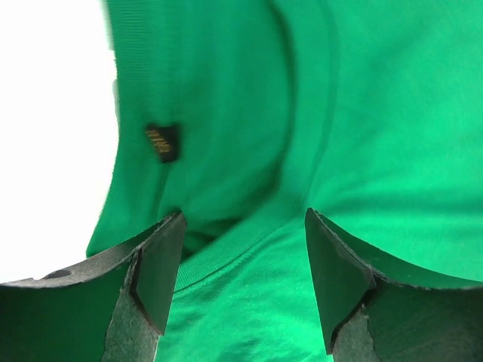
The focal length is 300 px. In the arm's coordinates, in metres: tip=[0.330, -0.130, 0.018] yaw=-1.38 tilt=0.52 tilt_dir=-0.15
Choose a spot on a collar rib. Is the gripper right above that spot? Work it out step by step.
Collar rib: at (226, 245)
Spot straight below the gripper: (240, 214)
Offset right in the picture ~ -0.009 m
Offset up in the picture ~ -0.018 m
Picture right, in the arm's axes = (cos(yaw), sin(yaw)) = (cos(-1.38), sin(-1.38)) = (0.190, -0.982)
Picture up, in the arm's axes = (-sin(yaw), cos(yaw)) = (0.982, 0.190)
Move = offset right * picture right + offset up * picture up = -0.009 * (0.190, -0.982) + (-0.018) * (0.982, 0.190) = (-0.019, 0.005) m
Goal = tip + move = (0.330, -0.130) + (-0.019, 0.005) = (0.311, -0.125) m
Distance to move = sqrt((-0.019)**2 + 0.005**2) = 0.01965 m
Lined up (within 0.02 m)? 0.01965 < 0.02, so yes
